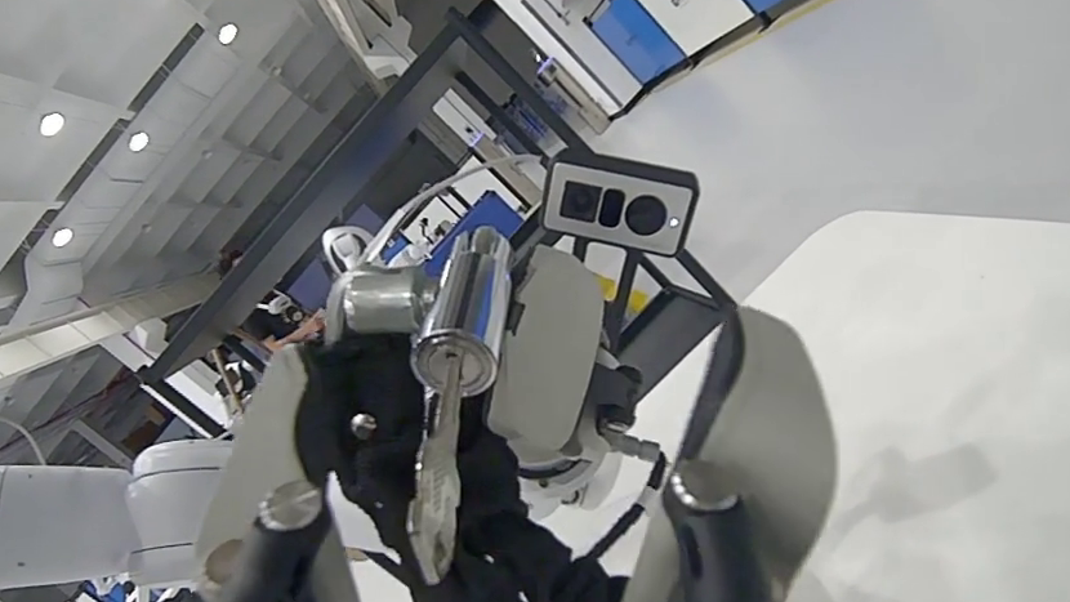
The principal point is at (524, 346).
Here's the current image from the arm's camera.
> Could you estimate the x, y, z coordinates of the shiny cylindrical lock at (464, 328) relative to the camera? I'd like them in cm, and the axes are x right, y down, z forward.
-0.9, -0.4, 13.1
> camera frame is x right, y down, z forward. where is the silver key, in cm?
-1.5, 2.6, 13.1
